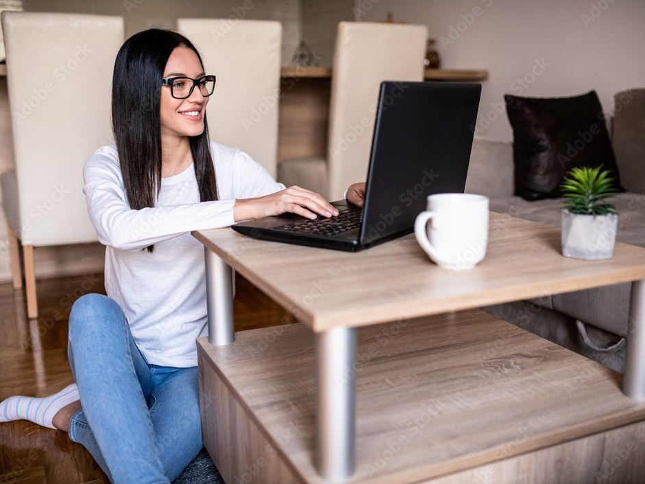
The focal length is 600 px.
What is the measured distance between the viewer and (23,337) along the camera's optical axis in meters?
1.86

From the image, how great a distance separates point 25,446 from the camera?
4.07 ft

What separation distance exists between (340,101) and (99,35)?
2.79 ft

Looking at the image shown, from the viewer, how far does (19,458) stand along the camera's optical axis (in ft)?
3.92

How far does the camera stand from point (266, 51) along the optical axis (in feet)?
6.89

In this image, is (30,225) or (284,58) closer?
(30,225)

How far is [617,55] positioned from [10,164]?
2379mm

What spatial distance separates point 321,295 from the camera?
0.59m

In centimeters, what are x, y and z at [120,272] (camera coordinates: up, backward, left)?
(-6, -118, 40)

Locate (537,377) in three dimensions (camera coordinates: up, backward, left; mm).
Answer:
(-190, -841, -300)

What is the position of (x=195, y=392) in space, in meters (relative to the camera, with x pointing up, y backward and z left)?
(-0.27, -1.09, 0.23)

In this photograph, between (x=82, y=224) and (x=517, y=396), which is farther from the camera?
(x=82, y=224)

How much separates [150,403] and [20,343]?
0.90 metres

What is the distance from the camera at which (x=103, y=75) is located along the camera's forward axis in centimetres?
193

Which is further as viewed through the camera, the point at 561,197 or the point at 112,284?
the point at 561,197

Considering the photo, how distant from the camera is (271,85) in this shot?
84.9 inches

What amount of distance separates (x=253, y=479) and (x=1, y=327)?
1438 millimetres

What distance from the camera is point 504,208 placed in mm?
1810

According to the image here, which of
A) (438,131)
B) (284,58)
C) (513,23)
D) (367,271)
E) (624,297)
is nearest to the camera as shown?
(367,271)

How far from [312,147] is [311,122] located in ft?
0.40

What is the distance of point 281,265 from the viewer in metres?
0.69

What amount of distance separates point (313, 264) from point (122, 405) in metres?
0.42

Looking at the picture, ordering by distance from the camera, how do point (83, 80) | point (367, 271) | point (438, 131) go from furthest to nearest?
point (83, 80) > point (438, 131) > point (367, 271)
